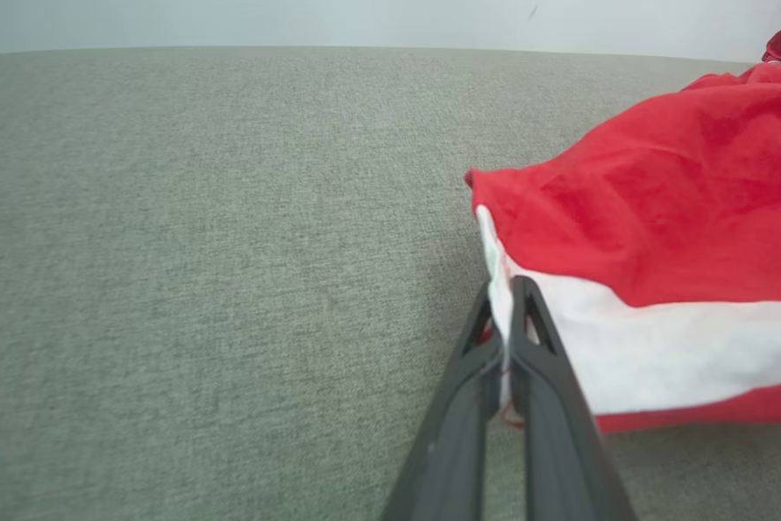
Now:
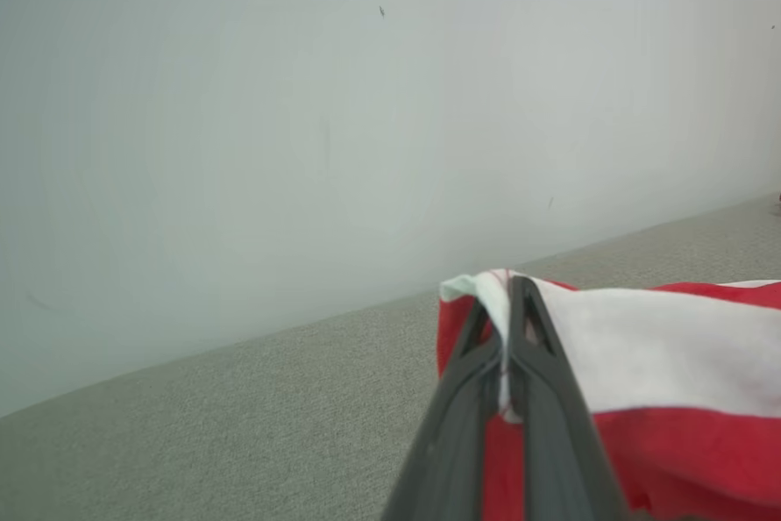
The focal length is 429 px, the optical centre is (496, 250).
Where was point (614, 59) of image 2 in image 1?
out of view
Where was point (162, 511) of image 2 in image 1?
[48, 117]
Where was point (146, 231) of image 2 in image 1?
out of view
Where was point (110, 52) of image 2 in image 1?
out of view
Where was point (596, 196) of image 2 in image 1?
[579, 17]
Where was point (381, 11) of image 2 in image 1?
out of view
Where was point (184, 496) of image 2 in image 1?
[73, 110]
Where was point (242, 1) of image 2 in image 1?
out of view
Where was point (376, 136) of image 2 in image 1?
out of view
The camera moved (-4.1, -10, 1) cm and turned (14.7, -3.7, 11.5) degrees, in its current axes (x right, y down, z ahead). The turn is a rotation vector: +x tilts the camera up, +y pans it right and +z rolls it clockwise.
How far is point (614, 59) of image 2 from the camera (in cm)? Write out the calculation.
In image 1: out of view, so can't triangulate
Depth ≈ 53.6 cm
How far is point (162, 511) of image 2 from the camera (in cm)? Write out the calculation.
In image 1: (48, 117)
Lens distortion: too large to triangulate
Depth ≈ 20.7 cm
